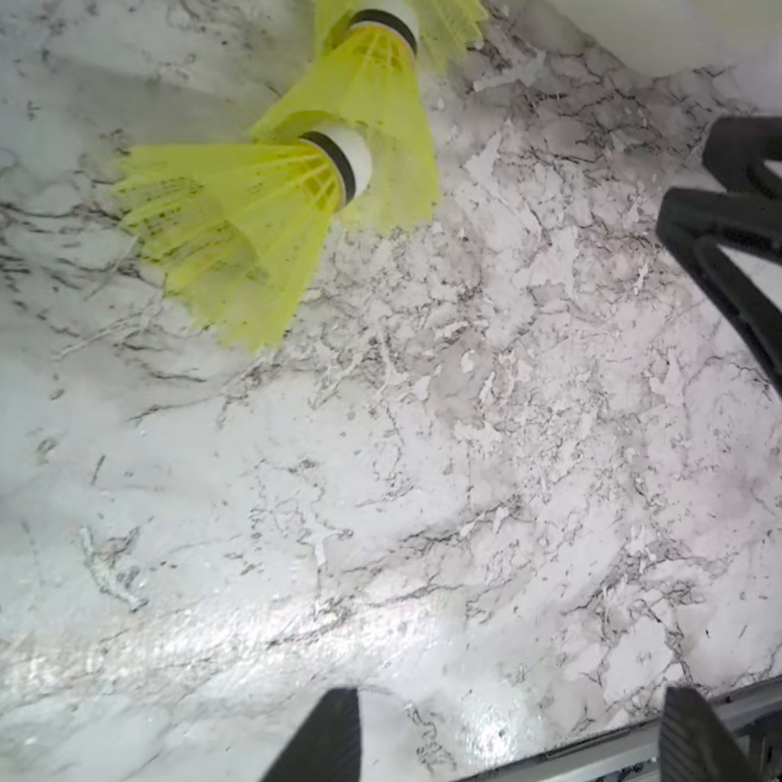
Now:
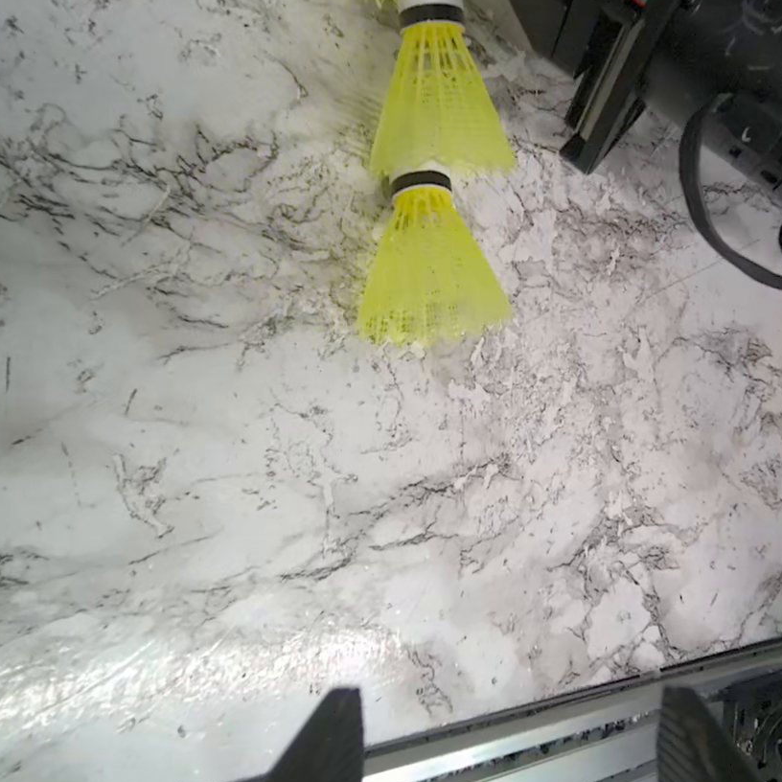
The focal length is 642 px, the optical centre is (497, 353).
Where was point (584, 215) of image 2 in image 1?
[609, 229]
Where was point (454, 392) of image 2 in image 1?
[461, 433]
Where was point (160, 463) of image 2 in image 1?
[132, 533]
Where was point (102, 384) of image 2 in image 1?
[65, 453]
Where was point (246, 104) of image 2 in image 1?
[226, 133]
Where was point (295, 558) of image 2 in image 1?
[284, 622]
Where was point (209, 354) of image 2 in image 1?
[186, 411]
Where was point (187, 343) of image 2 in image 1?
[160, 402]
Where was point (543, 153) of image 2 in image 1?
[565, 164]
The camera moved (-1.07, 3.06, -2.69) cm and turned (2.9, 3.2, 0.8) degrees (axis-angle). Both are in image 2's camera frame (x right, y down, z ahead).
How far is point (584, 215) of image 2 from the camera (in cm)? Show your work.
In image 1: (609, 229)
Lens distortion: small, but non-square pixels can throw off triangulation
Depth by eye ≈ 37.1 cm
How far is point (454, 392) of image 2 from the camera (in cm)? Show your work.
In image 1: (461, 433)
Lens distortion: small
Without the rotation = (461, 433) rotated by (-2.9, -3.2, -0.8) degrees = (426, 467)
Parallax in y = 467 - 392 = 75 px
Pixels from centre = 467 - 353 = 114 px
Depth = (focal length · move down - pixels from centre · move ahead) / parallax = (642 · 3.06 - 114 · (-2.69)) / 75 = (1964.52 - (-306.66)) / 75 = 2271.18 / 75 = 30.3 cm
